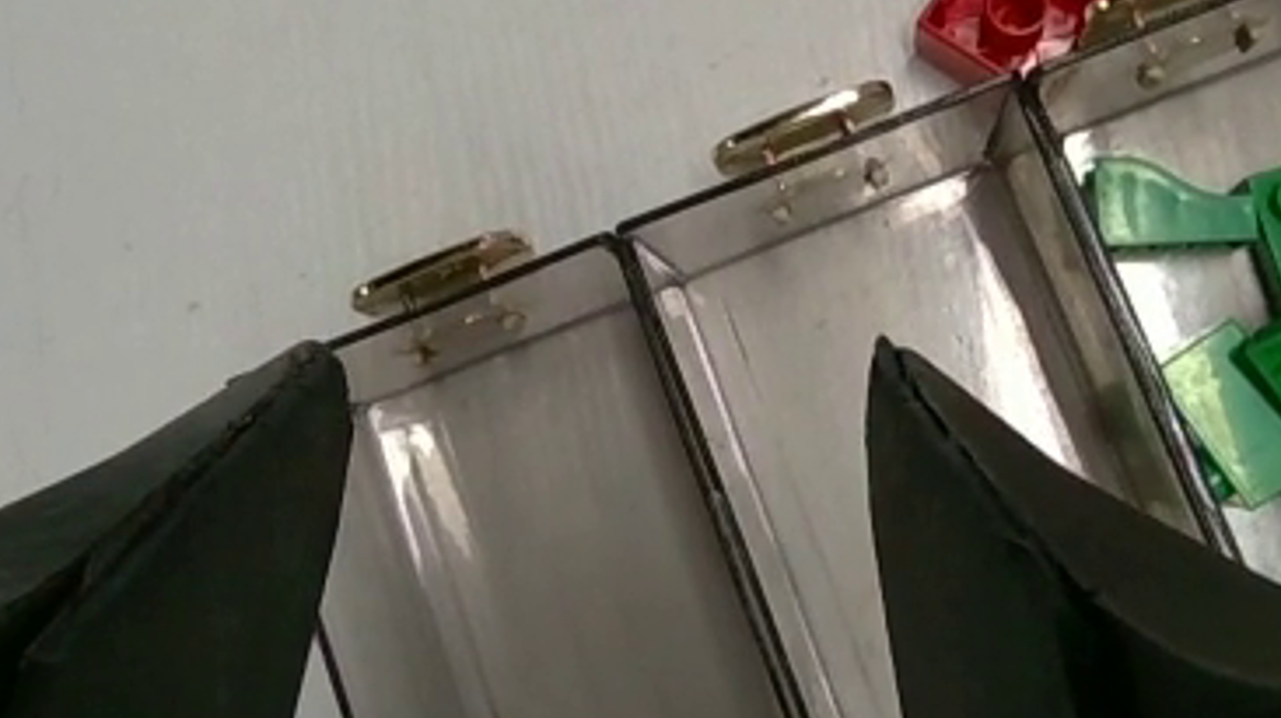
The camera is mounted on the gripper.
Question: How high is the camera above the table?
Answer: It's 31.0 cm up.

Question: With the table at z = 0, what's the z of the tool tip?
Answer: The tips are 16.2 cm up.

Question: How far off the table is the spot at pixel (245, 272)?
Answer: It's 0.0 cm up.

